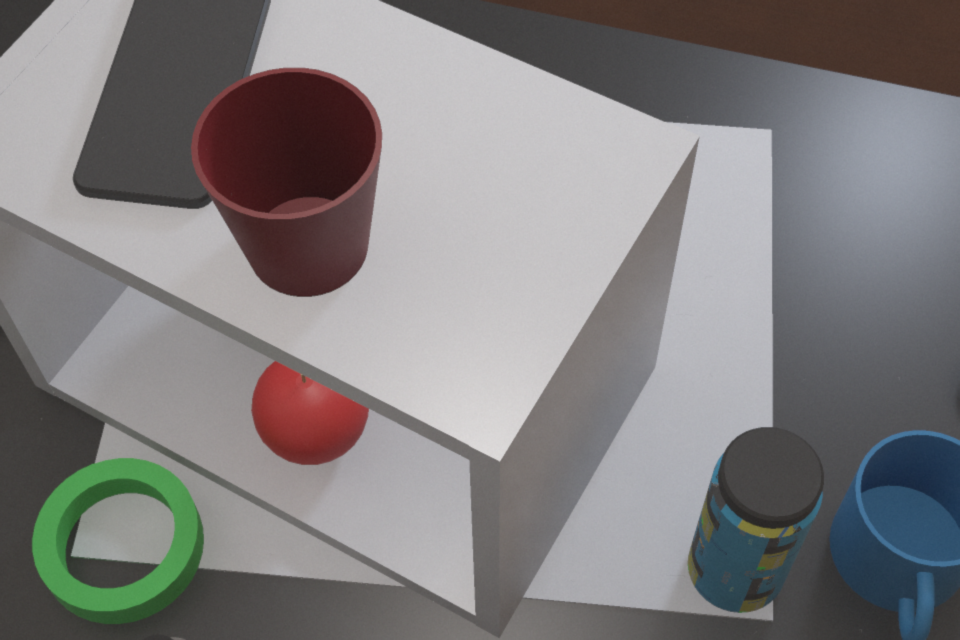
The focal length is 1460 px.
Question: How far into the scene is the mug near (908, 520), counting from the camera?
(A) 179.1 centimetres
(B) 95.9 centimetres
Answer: B

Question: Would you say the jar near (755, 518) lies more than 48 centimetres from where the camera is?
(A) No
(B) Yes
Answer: B

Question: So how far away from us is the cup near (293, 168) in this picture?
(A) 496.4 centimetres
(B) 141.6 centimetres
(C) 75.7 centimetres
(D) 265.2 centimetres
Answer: C

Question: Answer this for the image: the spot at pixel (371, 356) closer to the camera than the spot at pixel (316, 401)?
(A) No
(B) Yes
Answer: B

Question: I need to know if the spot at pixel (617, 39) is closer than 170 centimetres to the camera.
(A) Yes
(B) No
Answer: A

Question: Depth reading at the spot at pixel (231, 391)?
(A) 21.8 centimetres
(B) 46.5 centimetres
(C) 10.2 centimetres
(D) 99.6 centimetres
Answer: D

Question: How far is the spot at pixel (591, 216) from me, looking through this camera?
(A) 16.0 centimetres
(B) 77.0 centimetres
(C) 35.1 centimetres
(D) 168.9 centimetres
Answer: B

